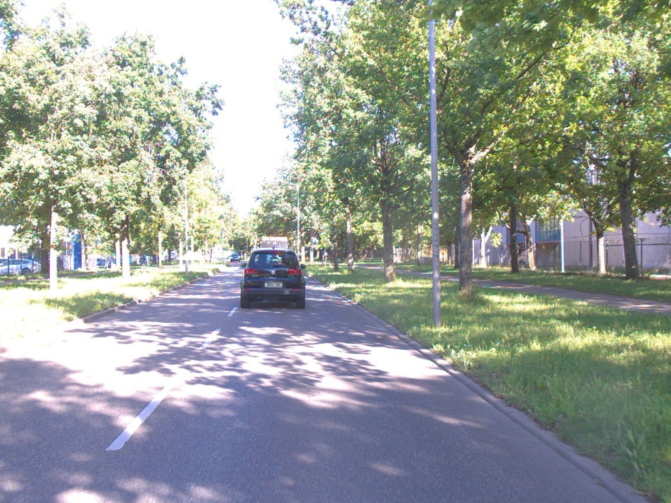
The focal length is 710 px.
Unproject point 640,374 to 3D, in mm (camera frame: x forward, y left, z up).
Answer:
(7841, -3320, -1279)

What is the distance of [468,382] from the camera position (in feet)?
28.5

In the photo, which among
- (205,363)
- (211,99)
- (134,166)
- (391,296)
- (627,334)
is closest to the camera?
(205,363)

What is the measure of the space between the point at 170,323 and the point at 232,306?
4.58 meters

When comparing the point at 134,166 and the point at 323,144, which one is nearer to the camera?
the point at 323,144

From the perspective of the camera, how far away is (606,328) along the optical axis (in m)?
12.5

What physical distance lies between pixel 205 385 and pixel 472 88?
977cm

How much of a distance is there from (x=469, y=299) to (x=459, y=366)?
9633mm

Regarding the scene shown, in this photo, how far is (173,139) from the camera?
36120 mm

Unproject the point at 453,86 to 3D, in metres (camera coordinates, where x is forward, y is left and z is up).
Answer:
(17.44, -2.88, 3.85)

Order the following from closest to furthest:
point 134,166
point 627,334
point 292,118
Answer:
point 627,334 → point 292,118 → point 134,166

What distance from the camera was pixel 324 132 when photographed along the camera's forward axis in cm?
2882

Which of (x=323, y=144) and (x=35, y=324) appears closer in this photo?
(x=35, y=324)

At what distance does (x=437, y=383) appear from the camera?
8605mm

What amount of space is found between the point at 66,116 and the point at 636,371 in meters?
20.9

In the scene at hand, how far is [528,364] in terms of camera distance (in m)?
8.45

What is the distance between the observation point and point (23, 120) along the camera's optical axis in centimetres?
1531

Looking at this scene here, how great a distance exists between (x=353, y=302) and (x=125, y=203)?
18411 millimetres

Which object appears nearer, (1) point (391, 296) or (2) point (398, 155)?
(1) point (391, 296)

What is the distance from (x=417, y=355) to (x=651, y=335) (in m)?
3.77

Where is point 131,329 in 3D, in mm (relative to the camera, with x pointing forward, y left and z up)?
(14932, 4355, -1592)

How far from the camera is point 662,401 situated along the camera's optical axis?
6.46m

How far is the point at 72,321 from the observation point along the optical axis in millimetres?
16384
